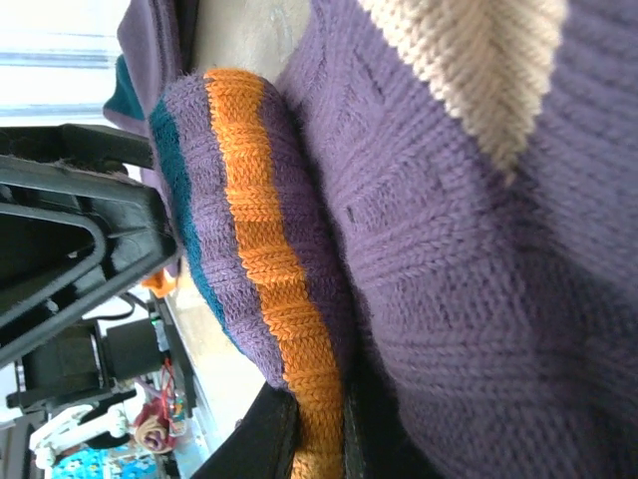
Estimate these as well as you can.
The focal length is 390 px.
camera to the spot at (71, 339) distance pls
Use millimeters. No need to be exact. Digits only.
406
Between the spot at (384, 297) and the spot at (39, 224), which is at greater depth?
spot at (39, 224)
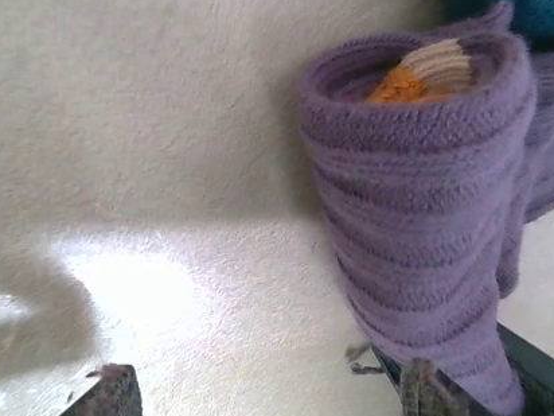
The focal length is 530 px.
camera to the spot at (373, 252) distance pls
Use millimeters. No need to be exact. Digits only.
98
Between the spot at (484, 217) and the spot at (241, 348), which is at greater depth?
spot at (241, 348)
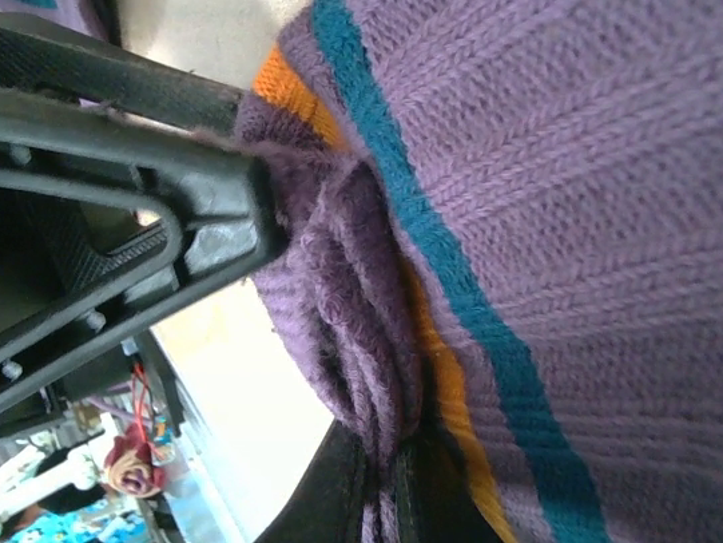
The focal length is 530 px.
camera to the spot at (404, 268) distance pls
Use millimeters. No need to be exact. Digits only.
80
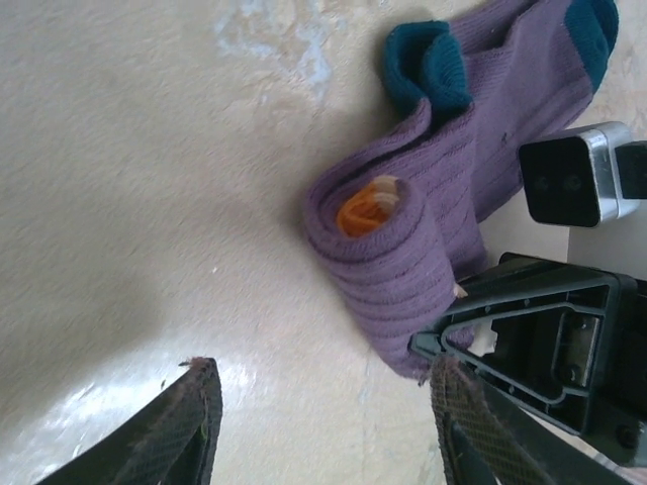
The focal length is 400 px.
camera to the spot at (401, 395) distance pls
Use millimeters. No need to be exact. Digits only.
189
